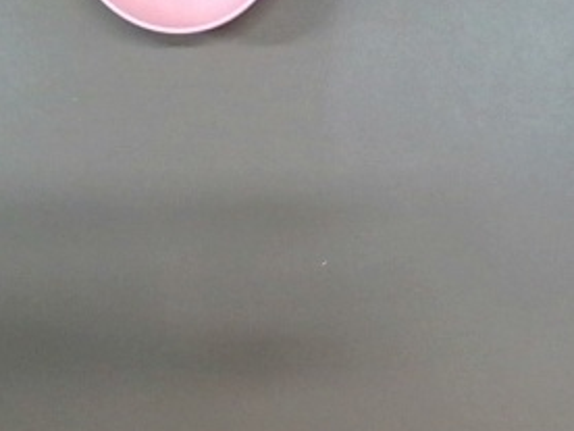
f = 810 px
distance from the spot at <437, 65> to the spot at <377, 123> (metres): 0.05
depth reading for the spot at <437, 65> (metres): 0.53
the spot at <267, 132> range from camera (metres): 0.55
measured depth of the spot at <273, 265> (metres): 0.57
the spot at <63, 182> observed depth (metres): 0.58
distance between the spot at <473, 82> and the spot at <273, 265> (metres): 0.18
sensor-to-spot at <431, 398> distance (metres): 0.56
